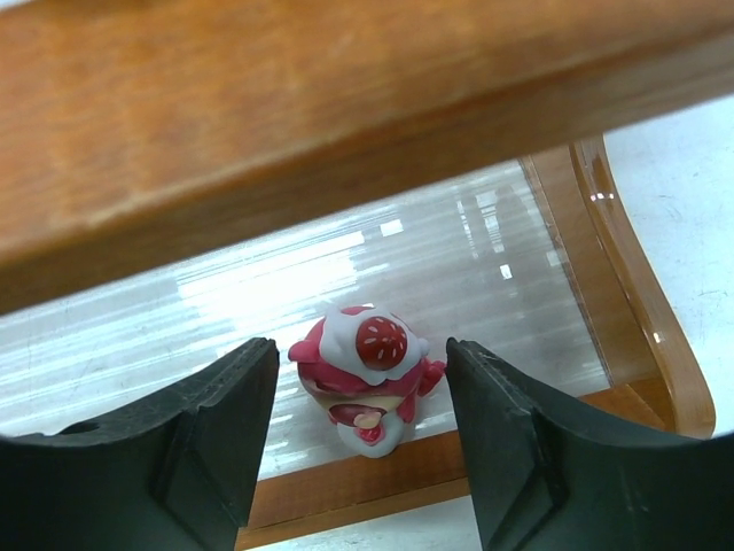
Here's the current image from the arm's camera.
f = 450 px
Now determine: the strawberry-topped toy @ (361, 370) or the spot at pixel (690, 186), which is farther from the camera?
Answer: The spot at pixel (690, 186).
Looking at this photo, what's the depth of the spot at pixel (184, 517)?
Answer: I'd say 7.8cm.
Compute the norm of the vector from the strawberry-topped toy @ (361, 370) to the spot at pixel (226, 289).
Answer: My estimate is 10.3cm.
